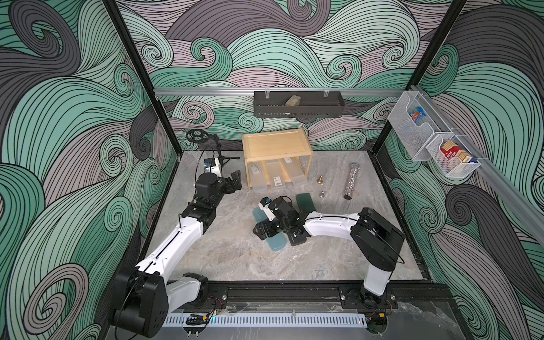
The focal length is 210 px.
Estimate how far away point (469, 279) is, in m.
0.696
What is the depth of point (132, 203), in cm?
85.3
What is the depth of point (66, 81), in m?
0.578
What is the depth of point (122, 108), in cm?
79.6
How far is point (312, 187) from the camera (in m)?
1.073
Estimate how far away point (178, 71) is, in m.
0.924
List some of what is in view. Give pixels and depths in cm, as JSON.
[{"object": "red box of sticks", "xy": [450, 150], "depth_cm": 67.5}, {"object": "black mini tripod stand", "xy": [195, 135], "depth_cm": 95.0}, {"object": "beige block in tray", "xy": [294, 100], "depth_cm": 92.8}, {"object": "black base rail", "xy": [410, 295], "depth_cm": 76.1}, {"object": "white slotted cable duct", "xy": [357, 320], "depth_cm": 70.4}, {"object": "blue red packet", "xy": [417, 115], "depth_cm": 85.2}]
